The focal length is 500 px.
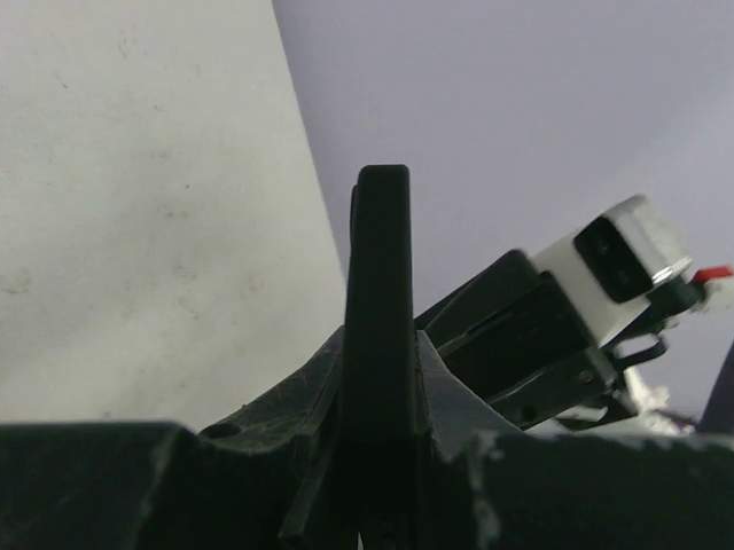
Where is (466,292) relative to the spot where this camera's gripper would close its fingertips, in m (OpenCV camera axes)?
(0.044, -0.010, 0.097)

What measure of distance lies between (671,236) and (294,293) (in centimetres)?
49.1

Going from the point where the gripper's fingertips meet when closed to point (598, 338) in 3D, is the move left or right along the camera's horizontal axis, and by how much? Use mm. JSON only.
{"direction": "right", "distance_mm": 109}

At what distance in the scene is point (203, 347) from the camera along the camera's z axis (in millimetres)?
471

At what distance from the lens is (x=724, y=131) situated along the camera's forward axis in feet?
2.141

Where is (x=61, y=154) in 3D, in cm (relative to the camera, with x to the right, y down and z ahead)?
(-21.4, -8.5, 36.3)

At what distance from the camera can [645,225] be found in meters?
0.217

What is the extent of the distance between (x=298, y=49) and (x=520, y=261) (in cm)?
66.5

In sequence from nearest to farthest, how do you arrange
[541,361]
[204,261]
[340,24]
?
[541,361]
[204,261]
[340,24]

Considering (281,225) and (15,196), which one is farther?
(281,225)

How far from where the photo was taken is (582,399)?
0.231 metres

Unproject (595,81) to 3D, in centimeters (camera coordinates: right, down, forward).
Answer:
(32.4, -27.3, 67.9)

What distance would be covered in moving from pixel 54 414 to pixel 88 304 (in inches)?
3.04

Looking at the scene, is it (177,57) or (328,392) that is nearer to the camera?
(328,392)

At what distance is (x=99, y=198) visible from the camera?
387 mm

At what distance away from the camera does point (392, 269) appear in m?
0.098

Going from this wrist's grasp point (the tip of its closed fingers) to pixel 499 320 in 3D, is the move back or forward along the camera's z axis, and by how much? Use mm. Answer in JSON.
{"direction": "forward", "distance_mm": 95}

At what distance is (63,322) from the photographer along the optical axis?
1.129ft

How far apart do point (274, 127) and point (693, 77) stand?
57.3cm

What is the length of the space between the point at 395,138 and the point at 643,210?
59.4 centimetres

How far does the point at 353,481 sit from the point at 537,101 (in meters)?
0.732

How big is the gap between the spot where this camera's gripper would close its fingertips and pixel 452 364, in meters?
0.109

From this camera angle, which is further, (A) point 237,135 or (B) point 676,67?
(B) point 676,67

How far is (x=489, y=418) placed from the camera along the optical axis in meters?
0.080

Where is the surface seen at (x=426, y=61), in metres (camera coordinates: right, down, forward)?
(0.089, -0.318, 0.734)

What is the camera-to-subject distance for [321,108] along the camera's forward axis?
79.6cm

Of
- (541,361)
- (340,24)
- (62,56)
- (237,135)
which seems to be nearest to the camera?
(541,361)
